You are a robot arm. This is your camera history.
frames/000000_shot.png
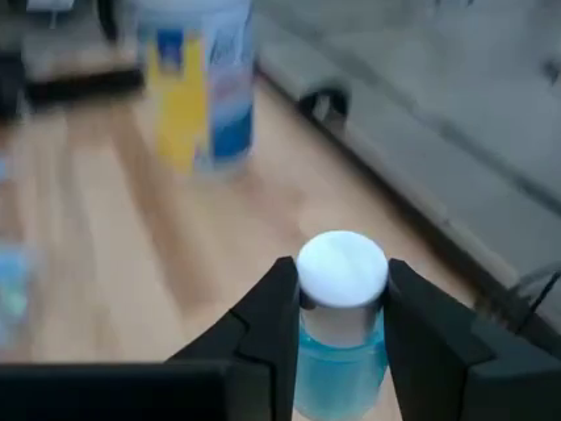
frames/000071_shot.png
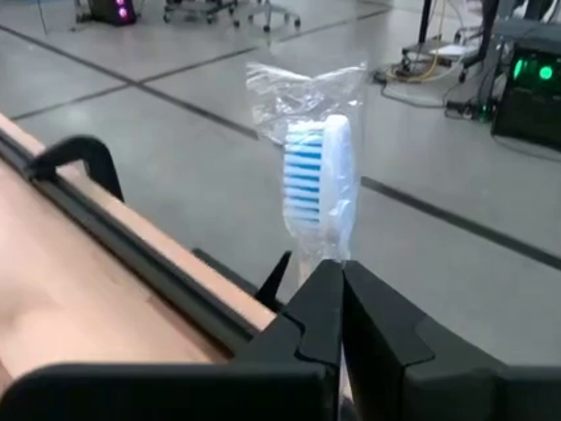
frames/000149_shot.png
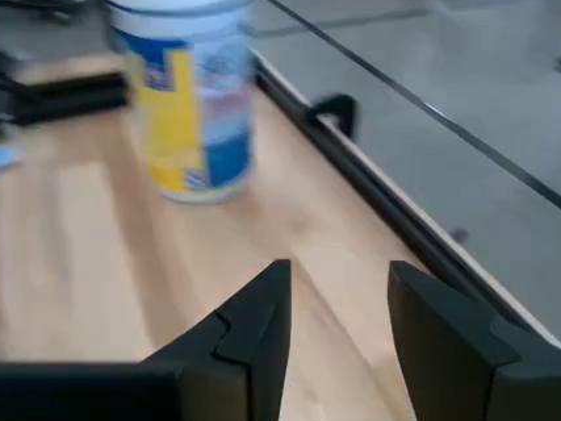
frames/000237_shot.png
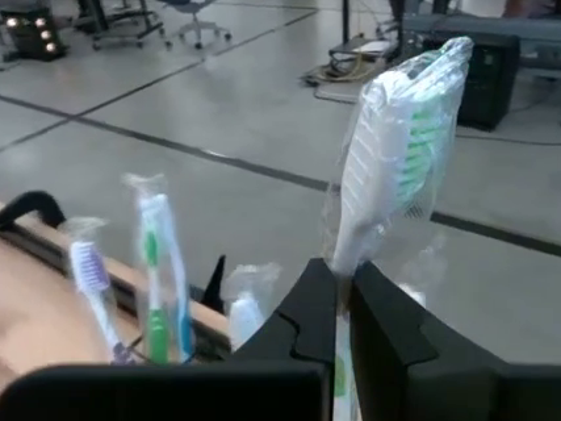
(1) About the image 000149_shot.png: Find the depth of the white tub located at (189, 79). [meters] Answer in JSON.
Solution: {"answer_m": 0.33}
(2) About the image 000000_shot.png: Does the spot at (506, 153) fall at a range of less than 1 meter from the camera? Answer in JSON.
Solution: {"answer": false}
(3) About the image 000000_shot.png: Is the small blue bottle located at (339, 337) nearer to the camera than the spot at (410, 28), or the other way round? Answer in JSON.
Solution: {"answer": "small blue bottle located at (339, 337)"}
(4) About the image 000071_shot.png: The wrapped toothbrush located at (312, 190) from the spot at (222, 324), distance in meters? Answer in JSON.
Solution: {"answer_m": 0.18}
